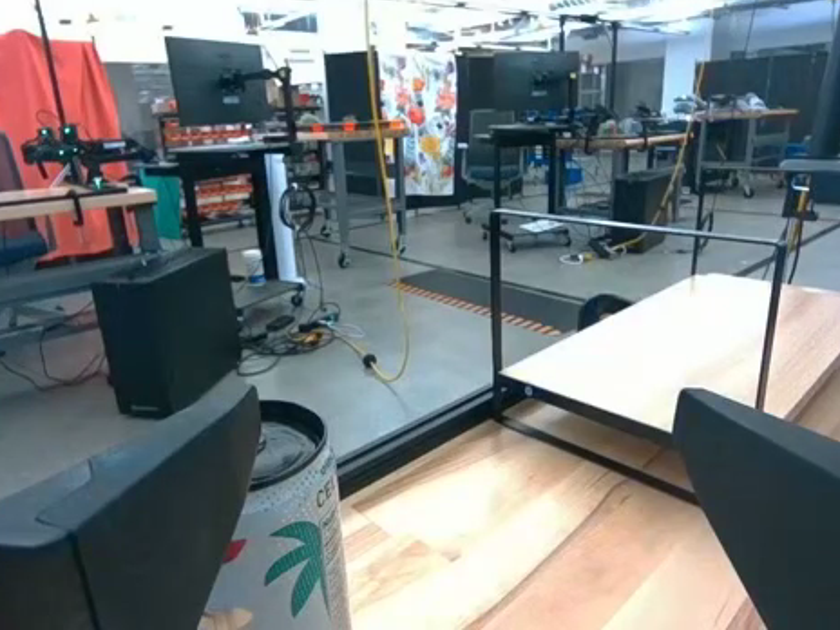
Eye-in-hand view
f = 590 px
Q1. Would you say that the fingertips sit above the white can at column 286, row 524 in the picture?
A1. yes

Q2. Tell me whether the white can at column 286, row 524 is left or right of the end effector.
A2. left

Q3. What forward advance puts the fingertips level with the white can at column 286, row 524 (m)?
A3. 0.041 m

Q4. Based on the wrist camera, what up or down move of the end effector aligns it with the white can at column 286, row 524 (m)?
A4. down: 0.061 m

